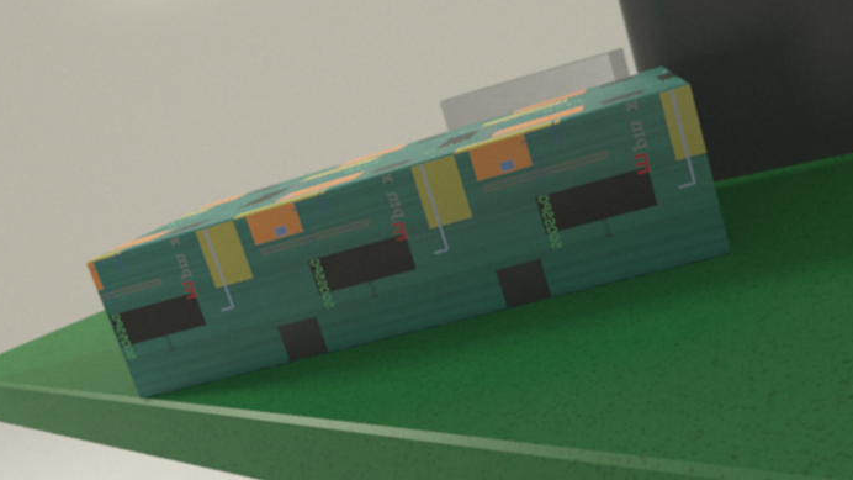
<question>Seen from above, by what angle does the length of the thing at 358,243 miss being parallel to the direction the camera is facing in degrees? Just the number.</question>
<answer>76</answer>
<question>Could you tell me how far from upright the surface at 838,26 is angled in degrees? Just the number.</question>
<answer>0</answer>
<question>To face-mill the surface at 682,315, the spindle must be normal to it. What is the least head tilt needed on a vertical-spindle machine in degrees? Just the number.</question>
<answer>0</answer>
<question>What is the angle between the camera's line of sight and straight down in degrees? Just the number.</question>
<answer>80</answer>
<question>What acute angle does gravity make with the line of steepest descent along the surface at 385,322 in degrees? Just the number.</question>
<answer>0</answer>
